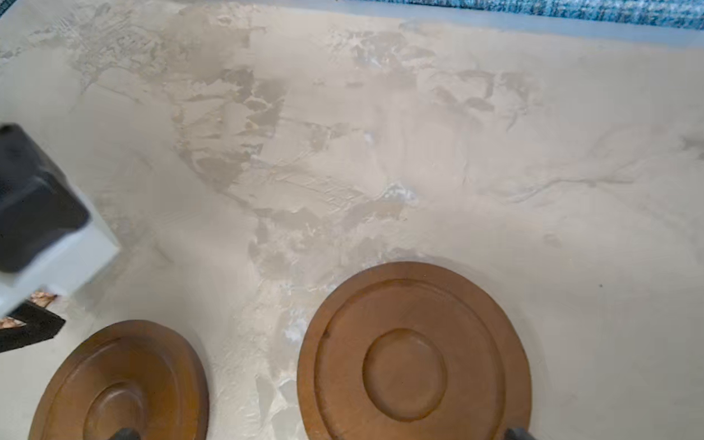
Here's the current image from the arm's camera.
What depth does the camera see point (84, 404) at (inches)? Approx. 8.1 in
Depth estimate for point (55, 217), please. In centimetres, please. Approx. 11.3 cm
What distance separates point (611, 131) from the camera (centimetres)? Approx. 23.5 cm
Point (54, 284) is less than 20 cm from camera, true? Yep
